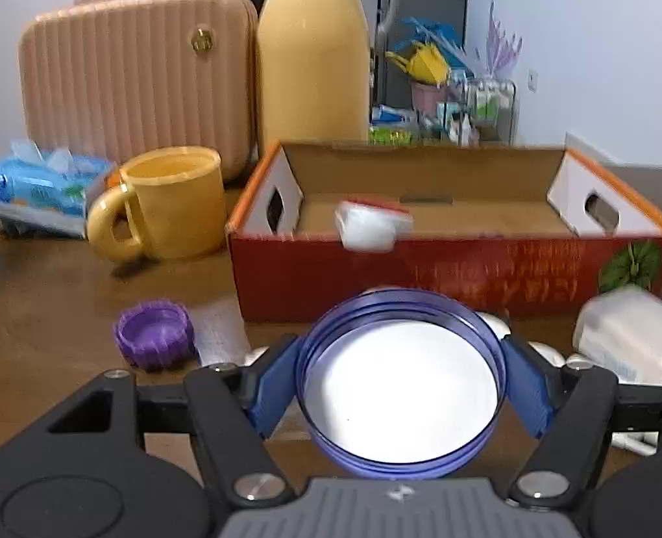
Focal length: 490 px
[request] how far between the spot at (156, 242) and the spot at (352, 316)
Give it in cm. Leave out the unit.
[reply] 31.0
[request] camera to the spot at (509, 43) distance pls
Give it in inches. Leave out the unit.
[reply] 77.6
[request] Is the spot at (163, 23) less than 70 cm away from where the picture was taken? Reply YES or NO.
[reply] YES
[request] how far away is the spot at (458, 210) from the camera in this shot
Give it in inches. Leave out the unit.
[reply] 19.9
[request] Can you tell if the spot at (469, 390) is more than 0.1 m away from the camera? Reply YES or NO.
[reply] YES
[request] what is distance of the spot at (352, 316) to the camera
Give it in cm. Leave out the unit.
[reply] 15.0
